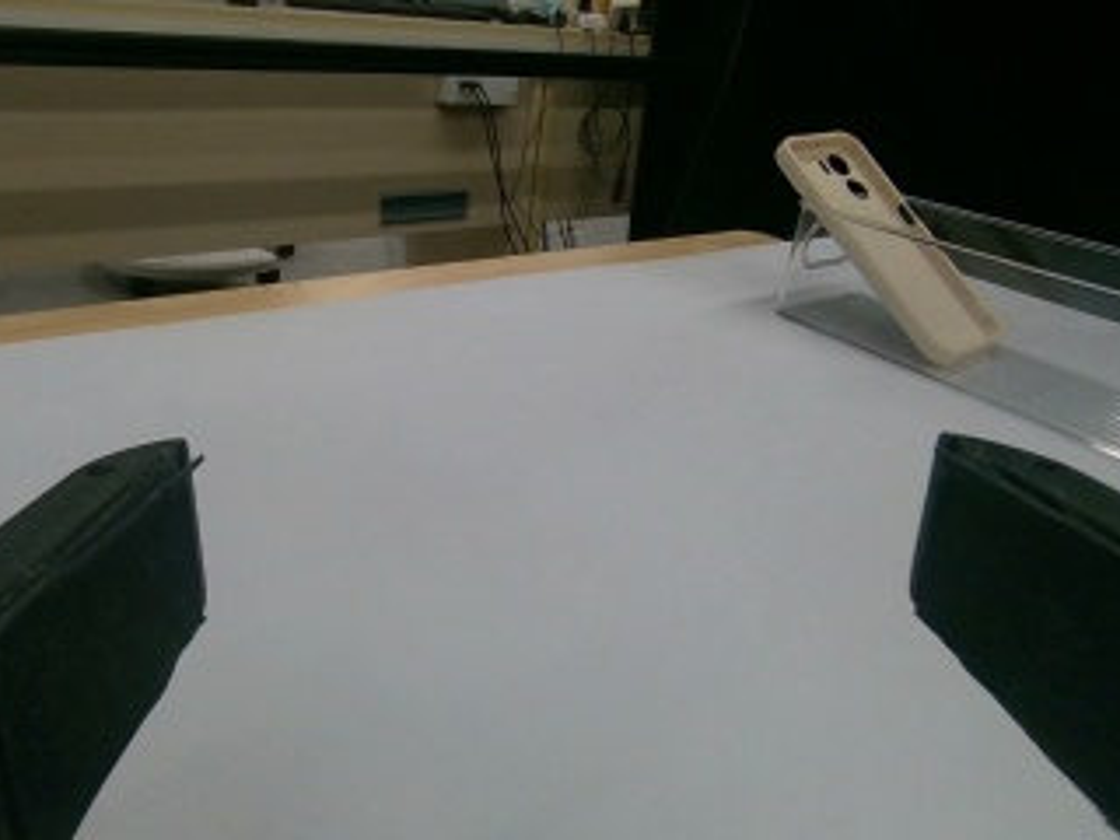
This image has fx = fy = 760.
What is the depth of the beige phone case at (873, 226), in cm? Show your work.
Actual size ≈ 17.2 cm
Endpoints: (806, 138), (972, 354)
Apparent size = √((972 - 806)² + (354 - 138)²) = 272 px
Depth = focal length × actual size / apparent size = 760 × 17.2 / 272 = 48.1 cm
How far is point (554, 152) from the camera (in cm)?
170.8
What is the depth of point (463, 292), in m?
0.490
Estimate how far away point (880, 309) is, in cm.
48.8
